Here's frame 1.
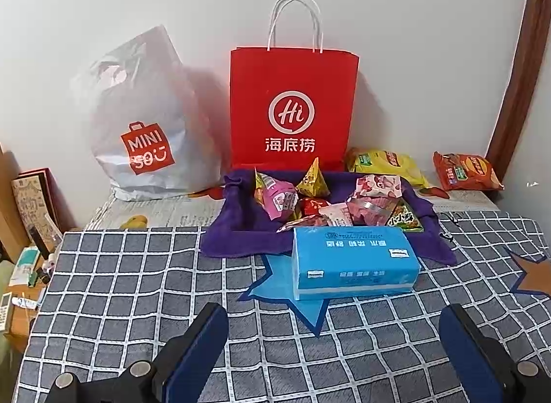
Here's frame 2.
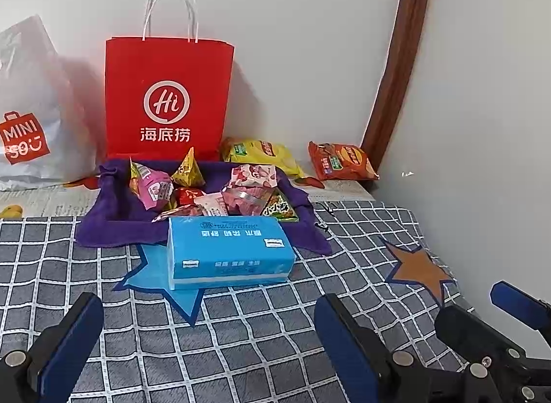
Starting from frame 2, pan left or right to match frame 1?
Left

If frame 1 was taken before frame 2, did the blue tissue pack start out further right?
Yes

